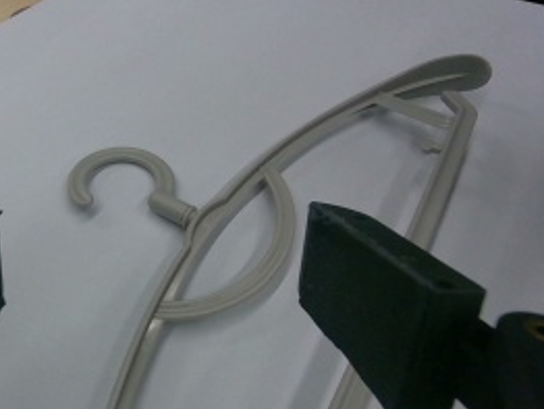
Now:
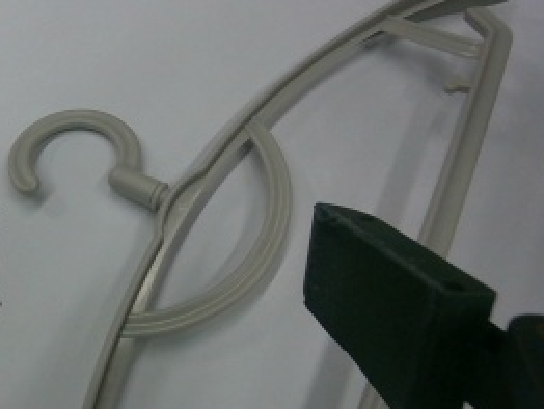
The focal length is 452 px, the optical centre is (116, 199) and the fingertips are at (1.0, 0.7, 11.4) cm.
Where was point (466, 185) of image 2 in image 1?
[437, 225]
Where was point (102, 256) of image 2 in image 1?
[140, 259]
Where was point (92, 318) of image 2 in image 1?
[130, 305]
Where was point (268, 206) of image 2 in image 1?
[276, 231]
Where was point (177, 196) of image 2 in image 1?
[203, 216]
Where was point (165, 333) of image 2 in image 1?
[190, 318]
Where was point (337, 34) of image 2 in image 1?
[338, 103]
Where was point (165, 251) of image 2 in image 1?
[192, 258]
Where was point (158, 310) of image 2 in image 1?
[185, 300]
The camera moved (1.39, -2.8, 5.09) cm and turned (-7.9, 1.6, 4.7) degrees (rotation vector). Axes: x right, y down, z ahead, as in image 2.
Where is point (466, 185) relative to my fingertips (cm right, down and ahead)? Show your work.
Match in image 1: (437, 225)
Lens distortion: small
With the camera's turn undone = (437, 225) rotated by (7.9, -1.6, -4.7) degrees = (419, 137)
Parallax in y = 137 - 185 = -48 px
Pixels from centre = 137 - 199 = -62 px
Depth = (focal length * move down - pixels from centre * move ahead) / parallax = (452 * (-2.8) - (-62) * 5.09) / (-48) = (-1265.6 - (-315.58)) / (-48) = -950.02 / (-48) = 19.8 cm
Right of the camera ≈ 15.5 cm
Down from the camera ≈ -0.6 cm
From the fingertips = (right, down, depth) - fingertips = (15.5, -0.6, 19.8) - (1.0, 0.7, 11.4) = (14.5, -1.3, 8.4) cm
Is that point where the fingertips would close? no
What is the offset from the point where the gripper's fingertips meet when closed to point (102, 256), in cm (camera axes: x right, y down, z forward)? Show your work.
Match in image 1: (140, 259)
Lens distortion: small
With the camera's turn undone = (140, 259) rotated by (7.9, -1.6, -4.7) degrees = (129, 195)
Parallax in y = 195 - 256 = -61 px
Pixels from centre = 195 - 199 = -4 px
Depth = (focal length * move down - pixels from centre * move ahead) / parallax = (452 * (-2.8) - (-4) * 5.09) / (-61) = (-1265.6 - (-20.36)) / (-61) = -1245.24 / (-61) = 20.4 cm
Right of the camera = (x - centre x) * depth / focal length = (102 - 116) * 20.4 / 452 = -0.6 cm
Down from the camera = (y - centre y) * depth / focal length = (256 - 199) * 20.4 / 452 = 2.6 cm
From the fingertips = (right, down, depth) - fingertips = (-0.6, 2.6, 20.4) - (1.0, 0.7, 11.4) = (-1.6, 1.9, 9.0) cm
Is that point where the fingertips would close? no
